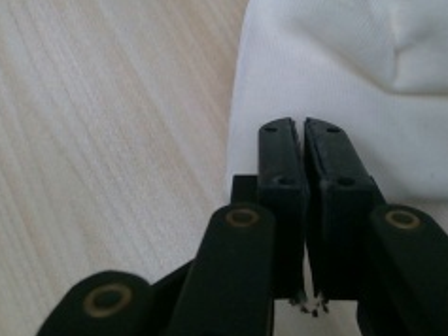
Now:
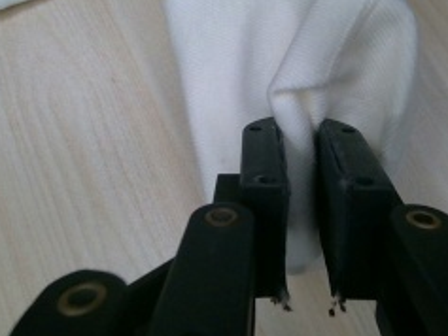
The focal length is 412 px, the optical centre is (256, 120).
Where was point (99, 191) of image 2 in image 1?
[20, 79]
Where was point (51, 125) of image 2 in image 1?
out of view
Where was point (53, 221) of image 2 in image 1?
out of view
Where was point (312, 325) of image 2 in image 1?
hidden
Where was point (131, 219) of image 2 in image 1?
[58, 106]
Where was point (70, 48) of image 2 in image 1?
out of view
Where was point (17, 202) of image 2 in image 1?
out of view
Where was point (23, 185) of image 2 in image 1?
out of view
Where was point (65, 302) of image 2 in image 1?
on the gripper
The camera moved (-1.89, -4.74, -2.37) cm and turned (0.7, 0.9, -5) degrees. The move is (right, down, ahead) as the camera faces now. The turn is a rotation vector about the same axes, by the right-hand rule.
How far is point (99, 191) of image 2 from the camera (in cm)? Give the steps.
Same point in image 1: (20, 79)
Lens distortion: small
With the camera's turn undone = (20, 79) rotated by (-0.7, -0.9, 5) degrees = (16, 63)
Parallax in y = 63 − 191 = -128 px
Pixels from centre = 63 − 120 = -57 px
Depth = (focal length × move down − pixels from centre × move ahead) / parallax = (412 × (-4.74) − (-57) × (-2.37)) / (-128) = (-1952.88 − 135.09) / (-128) = -2087.97 / (-128) = 16.3 cm
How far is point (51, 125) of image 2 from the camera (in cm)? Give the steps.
Same point in image 1: out of view, so can't triangulate
Depth by eye ≈ 16.6 cm
